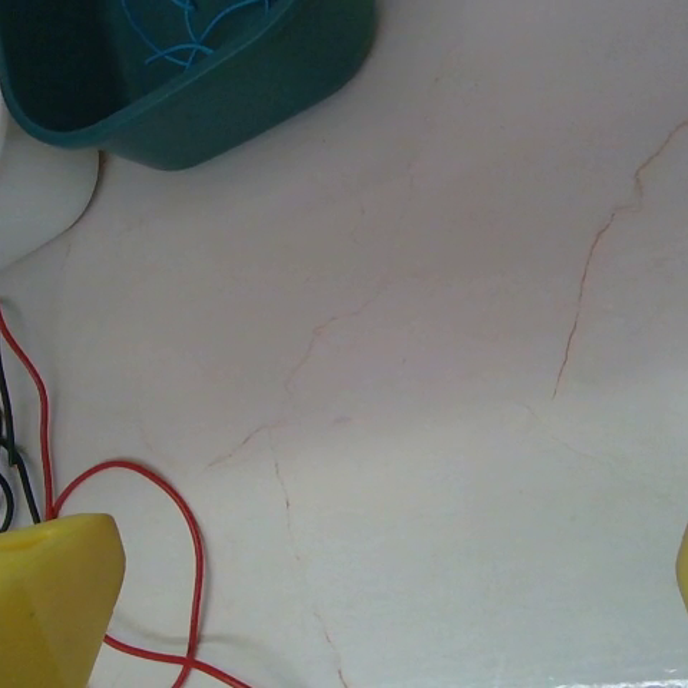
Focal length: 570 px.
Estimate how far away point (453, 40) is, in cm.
23.3
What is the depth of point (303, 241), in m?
0.252
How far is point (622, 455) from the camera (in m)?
0.198
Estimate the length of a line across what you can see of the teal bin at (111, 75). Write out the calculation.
Physical size: about 14.4 cm
Edge pixels: (2, 84), (343, 84)
Size in pixels = 343 - 2 = 341 px
